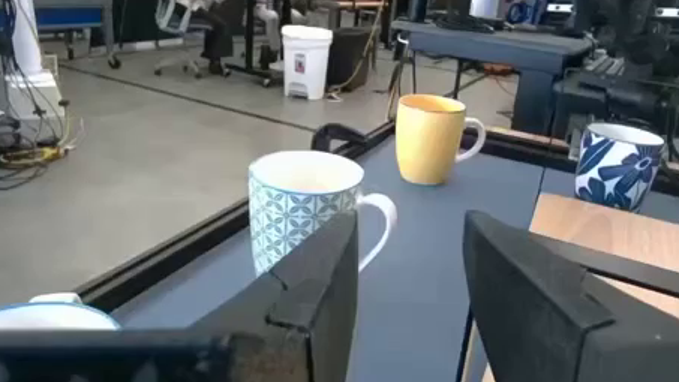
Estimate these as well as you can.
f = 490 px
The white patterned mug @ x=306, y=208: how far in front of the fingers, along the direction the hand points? 18.6 centimeters
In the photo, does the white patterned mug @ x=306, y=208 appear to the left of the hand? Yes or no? yes
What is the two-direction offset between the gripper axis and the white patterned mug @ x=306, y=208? left 5.1 centimeters, down 9.1 centimeters
